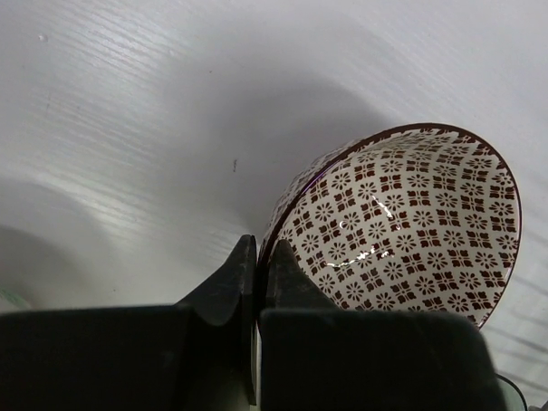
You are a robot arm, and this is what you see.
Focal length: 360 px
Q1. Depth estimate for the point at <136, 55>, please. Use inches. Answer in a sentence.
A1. Seen from the camera, the point at <136, 55> lies at a depth of 6 inches.

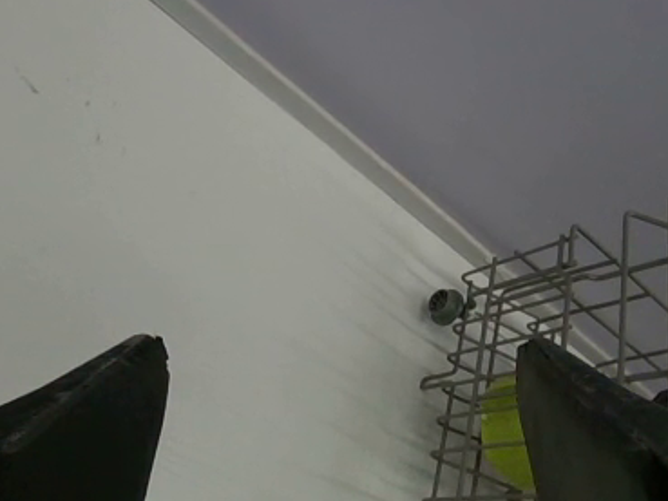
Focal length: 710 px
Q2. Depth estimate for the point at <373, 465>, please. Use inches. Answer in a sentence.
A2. Seen from the camera, the point at <373, 465> lies at a depth of 22 inches.

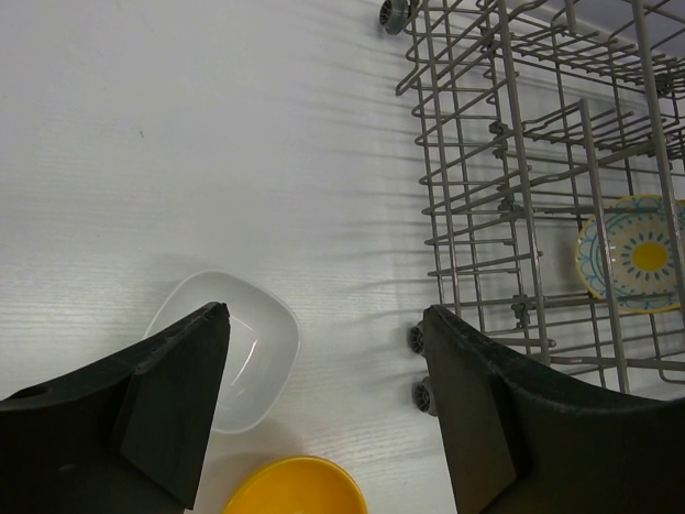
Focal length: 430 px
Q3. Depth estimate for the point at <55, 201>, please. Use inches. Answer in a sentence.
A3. Seen from the camera, the point at <55, 201> lies at a depth of 12 inches.

